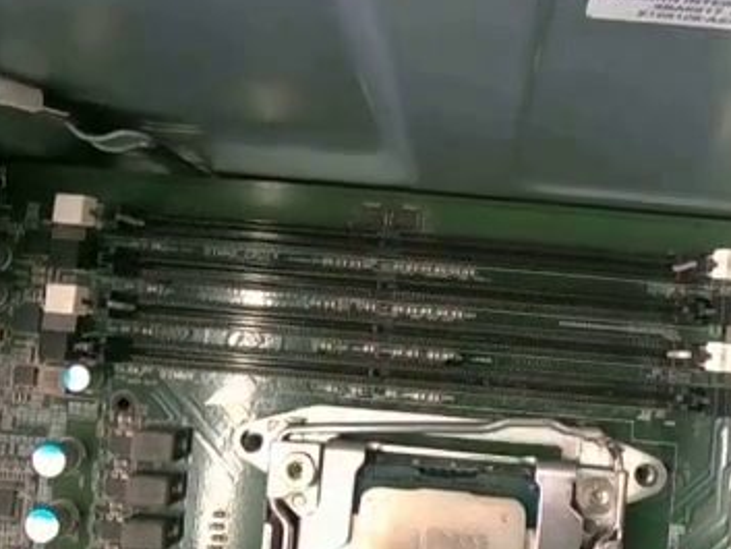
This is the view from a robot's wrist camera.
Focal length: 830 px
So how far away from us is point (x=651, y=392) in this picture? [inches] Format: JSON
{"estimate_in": 7.3}
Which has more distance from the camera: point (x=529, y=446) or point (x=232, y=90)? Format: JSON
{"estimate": "point (x=529, y=446)"}
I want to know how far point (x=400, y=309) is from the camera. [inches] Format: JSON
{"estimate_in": 7.7}
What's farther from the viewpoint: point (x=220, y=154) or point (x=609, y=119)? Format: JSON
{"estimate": "point (x=220, y=154)"}
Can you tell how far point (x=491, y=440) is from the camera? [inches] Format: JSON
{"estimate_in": 7.5}
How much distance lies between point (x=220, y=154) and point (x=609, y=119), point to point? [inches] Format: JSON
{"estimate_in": 4.0}
